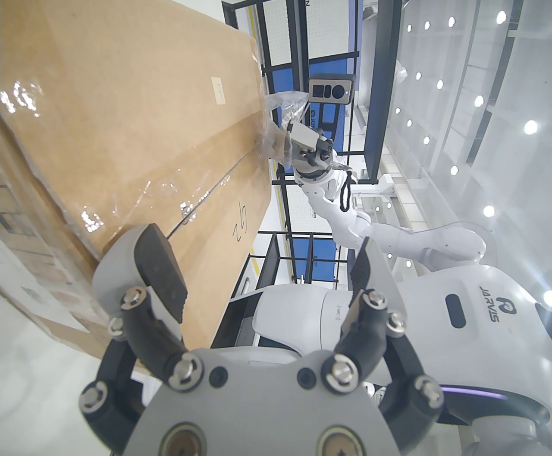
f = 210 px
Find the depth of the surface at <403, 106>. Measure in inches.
187.5 in.

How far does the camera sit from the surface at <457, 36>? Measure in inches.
141.0 in.

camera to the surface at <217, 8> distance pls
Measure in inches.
17.5 in.

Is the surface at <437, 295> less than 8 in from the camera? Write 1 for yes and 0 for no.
0

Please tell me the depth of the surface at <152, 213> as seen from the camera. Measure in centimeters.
12.5 cm.

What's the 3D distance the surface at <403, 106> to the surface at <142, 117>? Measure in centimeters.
648.5 cm.

